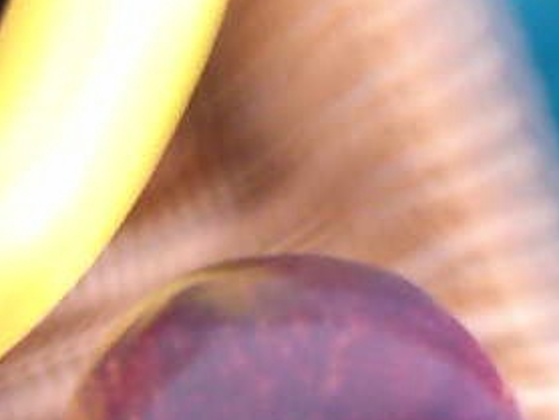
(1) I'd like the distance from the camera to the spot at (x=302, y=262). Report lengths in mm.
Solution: 115
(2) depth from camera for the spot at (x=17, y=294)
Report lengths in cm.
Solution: 20.6
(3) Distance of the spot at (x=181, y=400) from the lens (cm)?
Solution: 9.7
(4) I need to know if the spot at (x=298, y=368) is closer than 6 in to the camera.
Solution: yes
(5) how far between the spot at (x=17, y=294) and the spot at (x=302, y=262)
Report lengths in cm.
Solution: 11.0
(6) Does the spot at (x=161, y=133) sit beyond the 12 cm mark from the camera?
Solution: yes
